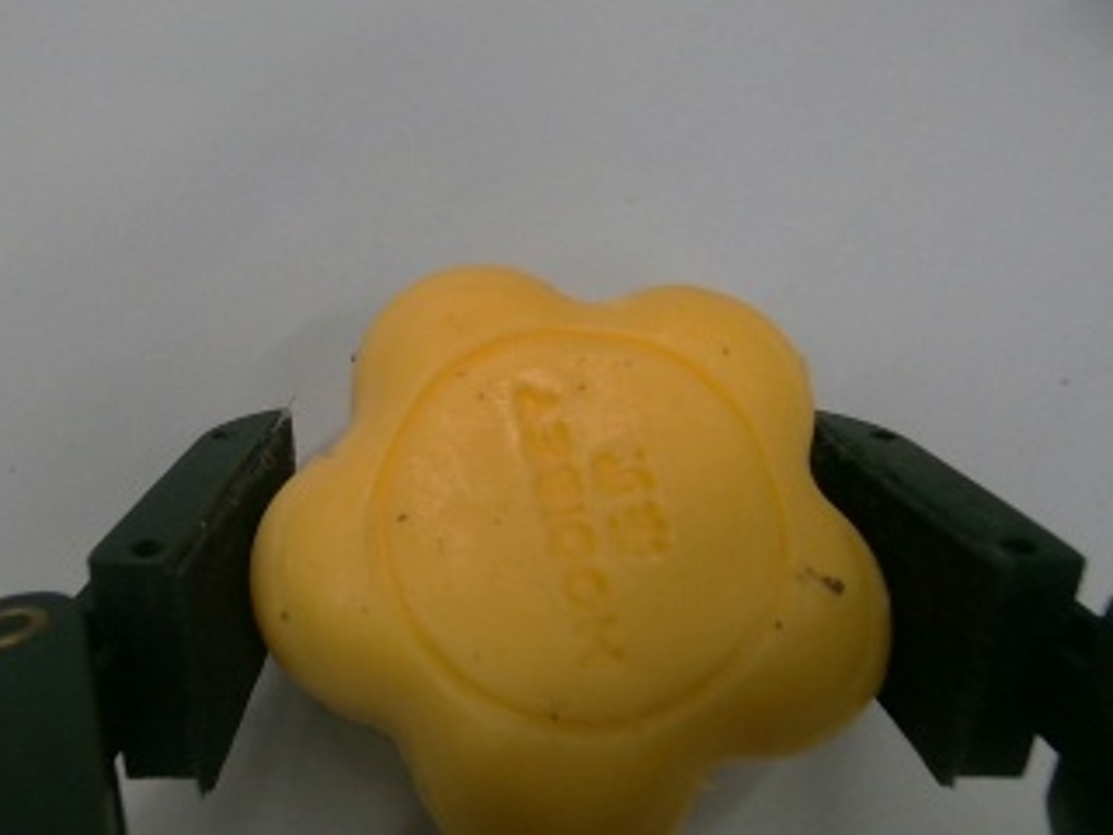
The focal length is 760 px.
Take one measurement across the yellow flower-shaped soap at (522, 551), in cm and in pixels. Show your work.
True span ≈ 5.8 cm
Opposite edges: (255, 551), (867, 551)
Span in the image = 867 − 255 = 612 px
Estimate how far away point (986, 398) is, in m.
0.117
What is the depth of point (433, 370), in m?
0.071
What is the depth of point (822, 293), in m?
0.122
